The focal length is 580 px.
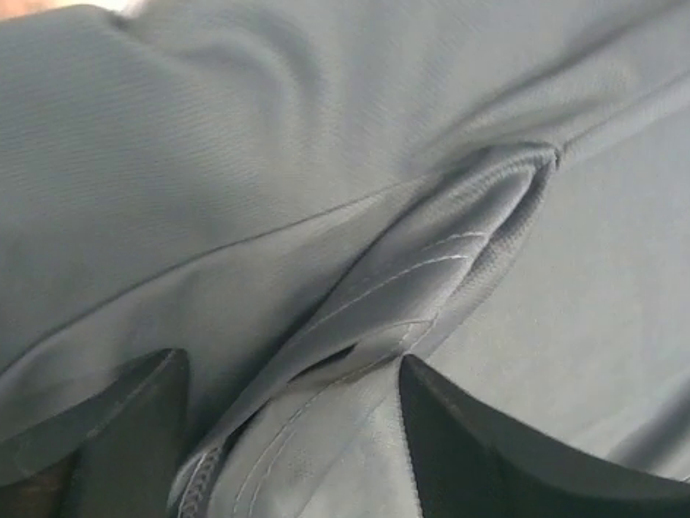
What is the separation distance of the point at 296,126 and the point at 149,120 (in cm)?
3.6

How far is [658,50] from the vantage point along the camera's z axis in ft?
0.623

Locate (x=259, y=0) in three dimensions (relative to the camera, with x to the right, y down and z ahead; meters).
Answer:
(-0.019, -0.058, 0.131)

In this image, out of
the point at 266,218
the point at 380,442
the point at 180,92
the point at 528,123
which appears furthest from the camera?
the point at 380,442

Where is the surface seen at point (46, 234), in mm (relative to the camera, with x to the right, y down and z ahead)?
(-70, -6, 130)

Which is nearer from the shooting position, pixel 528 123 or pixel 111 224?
pixel 111 224

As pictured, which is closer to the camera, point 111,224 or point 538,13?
point 111,224

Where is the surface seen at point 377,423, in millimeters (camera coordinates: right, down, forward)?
(12, 60, 206)

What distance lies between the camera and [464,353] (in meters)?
0.210

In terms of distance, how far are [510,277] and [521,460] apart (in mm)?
131

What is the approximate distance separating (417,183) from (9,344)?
0.387ft

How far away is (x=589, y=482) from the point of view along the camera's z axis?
0.069 m

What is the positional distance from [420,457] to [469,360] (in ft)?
0.331

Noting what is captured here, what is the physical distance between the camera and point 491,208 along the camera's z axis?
0.548 ft

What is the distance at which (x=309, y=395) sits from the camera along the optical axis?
16.2 centimetres

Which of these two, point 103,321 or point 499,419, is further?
point 103,321

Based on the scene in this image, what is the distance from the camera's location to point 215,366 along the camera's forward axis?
6.24 inches

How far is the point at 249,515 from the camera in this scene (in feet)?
0.554

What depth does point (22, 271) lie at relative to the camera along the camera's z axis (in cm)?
13.0

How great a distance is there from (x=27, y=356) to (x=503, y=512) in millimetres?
117

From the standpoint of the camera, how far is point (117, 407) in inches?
3.81

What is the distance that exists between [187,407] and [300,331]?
0.038 meters

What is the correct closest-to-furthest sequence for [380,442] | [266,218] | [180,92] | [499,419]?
[499,419] → [180,92] → [266,218] → [380,442]
